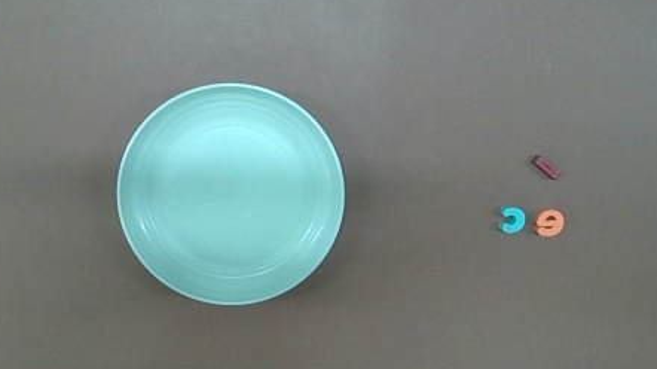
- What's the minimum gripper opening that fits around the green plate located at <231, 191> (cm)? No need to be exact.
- 20 cm
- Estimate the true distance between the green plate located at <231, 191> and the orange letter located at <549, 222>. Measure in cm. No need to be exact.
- 29 cm
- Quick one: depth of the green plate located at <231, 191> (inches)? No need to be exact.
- 21 in
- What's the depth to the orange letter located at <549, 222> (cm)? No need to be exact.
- 53 cm
